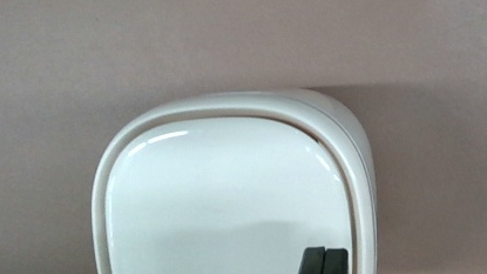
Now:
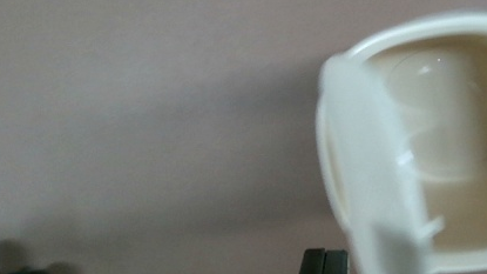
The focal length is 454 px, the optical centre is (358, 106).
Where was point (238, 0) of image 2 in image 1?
[81, 32]
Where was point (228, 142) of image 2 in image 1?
[53, 184]
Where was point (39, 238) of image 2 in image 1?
out of view
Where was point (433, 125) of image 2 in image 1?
hidden
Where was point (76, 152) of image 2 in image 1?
out of view
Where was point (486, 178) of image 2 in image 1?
hidden
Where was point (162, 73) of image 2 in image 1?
out of view
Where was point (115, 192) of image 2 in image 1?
out of view
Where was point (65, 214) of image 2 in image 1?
out of view
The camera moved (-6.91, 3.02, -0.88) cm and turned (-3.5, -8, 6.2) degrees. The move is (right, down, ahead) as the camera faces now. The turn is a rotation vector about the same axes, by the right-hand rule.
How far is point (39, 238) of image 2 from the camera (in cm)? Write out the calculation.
In image 1: out of view, so can't triangulate
Depth ≈ 46.1 cm
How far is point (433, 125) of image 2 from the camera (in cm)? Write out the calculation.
In image 1: hidden, so can't triangulate
Depth ≈ 35.1 cm
